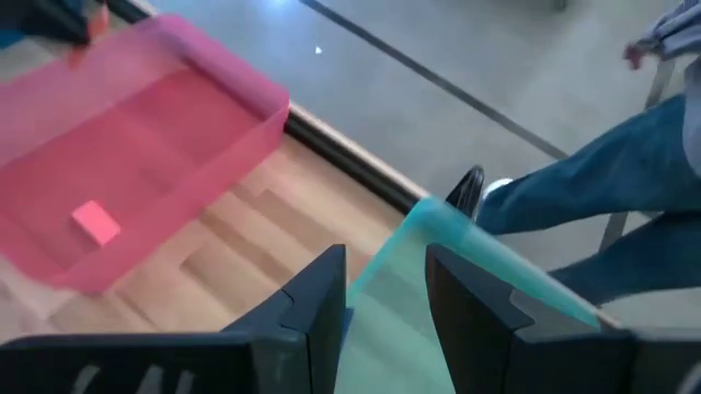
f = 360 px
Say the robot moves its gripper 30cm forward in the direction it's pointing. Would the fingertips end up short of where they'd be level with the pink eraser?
no
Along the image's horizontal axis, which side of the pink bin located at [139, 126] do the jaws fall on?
right
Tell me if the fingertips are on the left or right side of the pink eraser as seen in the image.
right
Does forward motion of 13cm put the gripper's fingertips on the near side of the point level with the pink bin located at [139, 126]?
yes
